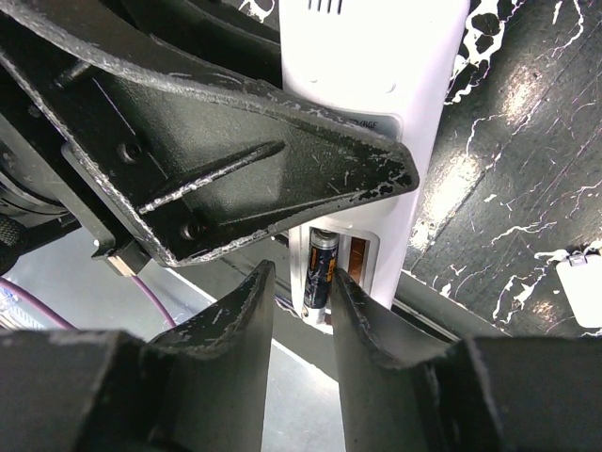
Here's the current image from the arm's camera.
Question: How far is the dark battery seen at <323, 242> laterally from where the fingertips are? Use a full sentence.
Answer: The arm's lateral step to align the jaws with the dark battery seen at <323, 242> is 0.008 meters to the right.

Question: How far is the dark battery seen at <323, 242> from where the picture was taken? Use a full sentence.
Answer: Seen from the camera, the dark battery seen at <323, 242> lies at a depth of 0.131 meters.

